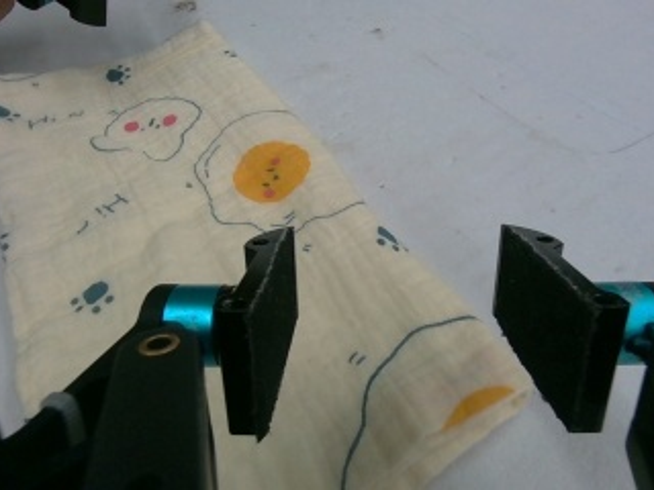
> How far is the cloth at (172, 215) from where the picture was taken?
About 0.205m.
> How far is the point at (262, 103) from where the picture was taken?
About 0.245m.
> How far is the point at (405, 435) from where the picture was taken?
About 0.133m.
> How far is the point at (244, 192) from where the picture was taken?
About 0.207m.
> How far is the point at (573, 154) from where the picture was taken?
About 0.197m.
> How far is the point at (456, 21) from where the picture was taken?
About 0.280m.
